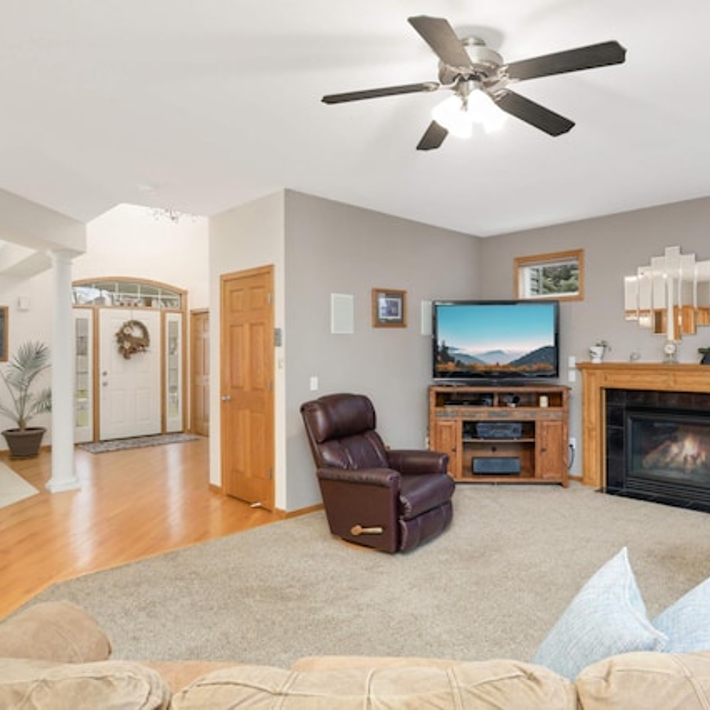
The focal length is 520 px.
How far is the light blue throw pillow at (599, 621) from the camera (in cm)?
109.5
